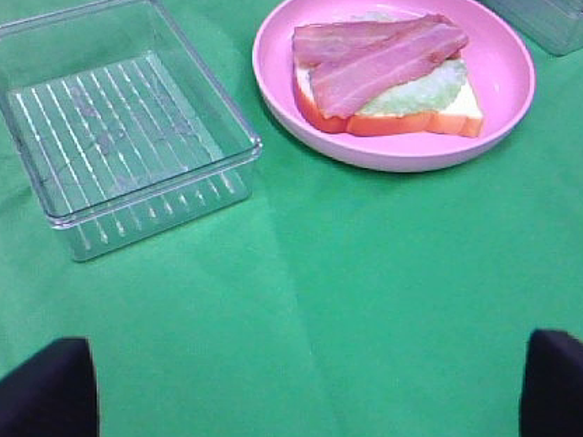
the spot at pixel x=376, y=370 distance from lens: 39 cm
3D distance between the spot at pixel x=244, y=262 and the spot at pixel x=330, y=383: 9 cm
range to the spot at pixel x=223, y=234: 44 cm
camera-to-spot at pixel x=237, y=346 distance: 40 cm
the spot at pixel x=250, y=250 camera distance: 44 cm
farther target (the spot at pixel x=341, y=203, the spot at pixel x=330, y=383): the spot at pixel x=341, y=203
